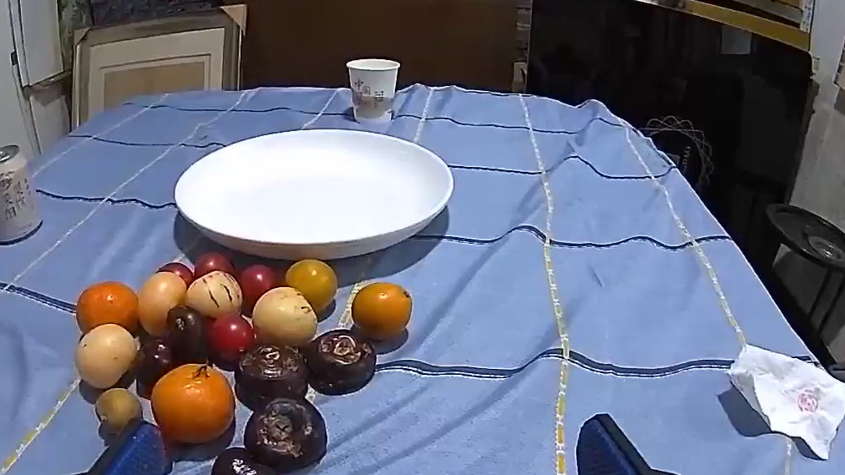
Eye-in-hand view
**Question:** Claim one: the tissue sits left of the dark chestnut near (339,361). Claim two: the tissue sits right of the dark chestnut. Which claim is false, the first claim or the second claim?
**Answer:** the first claim

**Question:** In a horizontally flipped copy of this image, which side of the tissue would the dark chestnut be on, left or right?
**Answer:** right

